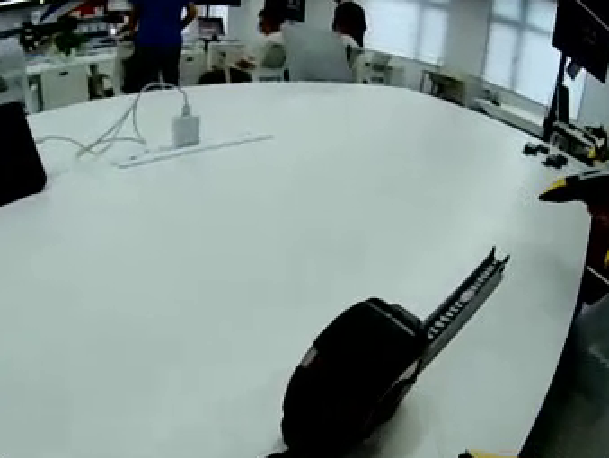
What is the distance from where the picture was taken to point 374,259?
1.248ft

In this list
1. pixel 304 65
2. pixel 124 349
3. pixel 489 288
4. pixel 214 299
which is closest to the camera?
pixel 124 349

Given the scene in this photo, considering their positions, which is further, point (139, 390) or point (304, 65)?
point (304, 65)

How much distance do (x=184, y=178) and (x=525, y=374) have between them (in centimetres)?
45.7

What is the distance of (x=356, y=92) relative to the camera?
55.34 inches

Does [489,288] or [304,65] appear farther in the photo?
[304,65]

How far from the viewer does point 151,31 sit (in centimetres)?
249.2

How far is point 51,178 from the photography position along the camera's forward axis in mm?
462

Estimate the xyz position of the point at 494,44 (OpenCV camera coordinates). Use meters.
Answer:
(2.769, -2.660, 4.508)

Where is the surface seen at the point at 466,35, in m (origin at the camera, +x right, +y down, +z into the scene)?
(2.438, -2.862, 4.749)

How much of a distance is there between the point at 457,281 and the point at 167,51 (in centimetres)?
294.5

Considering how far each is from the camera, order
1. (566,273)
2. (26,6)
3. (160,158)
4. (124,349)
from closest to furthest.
(124,349), (566,273), (160,158), (26,6)

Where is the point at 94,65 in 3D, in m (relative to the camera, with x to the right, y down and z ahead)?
(-1.747, -1.486, 2.754)

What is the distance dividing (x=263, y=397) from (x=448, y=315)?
0.173 meters

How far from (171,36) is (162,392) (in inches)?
119.30

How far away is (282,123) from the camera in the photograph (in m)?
0.819

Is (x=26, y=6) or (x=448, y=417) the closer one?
(x=448, y=417)

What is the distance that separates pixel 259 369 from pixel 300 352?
33 mm

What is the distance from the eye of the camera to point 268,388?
9.00 inches

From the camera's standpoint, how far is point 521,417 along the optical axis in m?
0.226

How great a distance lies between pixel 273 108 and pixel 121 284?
0.742 metres

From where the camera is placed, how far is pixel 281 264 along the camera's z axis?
34.9 centimetres

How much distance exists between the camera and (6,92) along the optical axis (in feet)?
6.590
